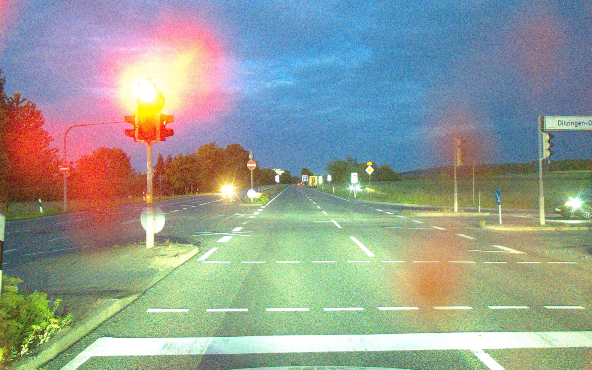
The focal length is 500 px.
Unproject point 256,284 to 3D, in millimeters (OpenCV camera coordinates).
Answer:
(-677, 1488, 7615)

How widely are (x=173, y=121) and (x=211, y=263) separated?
314cm

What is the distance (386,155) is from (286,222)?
2738cm

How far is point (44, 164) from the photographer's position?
37.0 metres

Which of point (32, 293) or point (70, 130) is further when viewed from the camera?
point (70, 130)

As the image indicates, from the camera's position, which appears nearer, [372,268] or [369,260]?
[372,268]

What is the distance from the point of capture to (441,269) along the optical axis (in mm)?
9025

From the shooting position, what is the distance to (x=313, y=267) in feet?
30.3

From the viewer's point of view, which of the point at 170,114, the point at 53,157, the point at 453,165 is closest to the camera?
the point at 170,114

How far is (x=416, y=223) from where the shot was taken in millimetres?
19876

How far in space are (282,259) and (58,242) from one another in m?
7.31

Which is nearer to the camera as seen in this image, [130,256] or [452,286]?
[452,286]

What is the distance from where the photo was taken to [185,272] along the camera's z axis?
856 centimetres

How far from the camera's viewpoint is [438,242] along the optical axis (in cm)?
1348

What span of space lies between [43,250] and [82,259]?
3.21m

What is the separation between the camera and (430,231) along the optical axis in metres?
16.6

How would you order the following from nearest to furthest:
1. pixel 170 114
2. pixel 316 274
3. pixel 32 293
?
pixel 32 293
pixel 316 274
pixel 170 114

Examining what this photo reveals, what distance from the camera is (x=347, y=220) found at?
2106 centimetres

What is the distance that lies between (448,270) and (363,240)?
5.01 m

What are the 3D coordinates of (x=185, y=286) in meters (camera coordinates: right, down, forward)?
(-1.73, 1.49, 7.43)

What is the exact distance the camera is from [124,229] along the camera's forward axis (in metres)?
17.6

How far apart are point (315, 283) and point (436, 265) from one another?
294cm

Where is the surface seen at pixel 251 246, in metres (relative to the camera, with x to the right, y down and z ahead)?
(-1.22, 1.51, 12.26)
